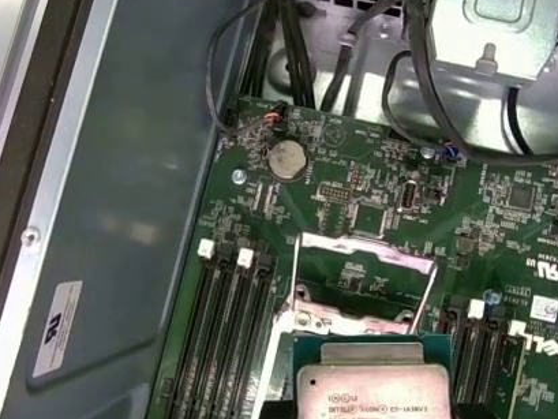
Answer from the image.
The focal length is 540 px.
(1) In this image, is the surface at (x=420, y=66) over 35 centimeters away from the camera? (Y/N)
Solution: N
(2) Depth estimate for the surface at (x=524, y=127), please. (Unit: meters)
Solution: The camera is 0.284 meters from the surface at (x=524, y=127).
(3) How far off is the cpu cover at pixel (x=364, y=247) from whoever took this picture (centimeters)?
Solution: It's roughly 27.8 centimeters from the lens.
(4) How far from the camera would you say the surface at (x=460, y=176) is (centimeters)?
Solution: About 27.5 centimeters.
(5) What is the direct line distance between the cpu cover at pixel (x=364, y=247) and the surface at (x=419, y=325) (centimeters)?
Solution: I'd say 4.8 centimeters.
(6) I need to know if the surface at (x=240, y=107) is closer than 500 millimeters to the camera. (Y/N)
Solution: Y
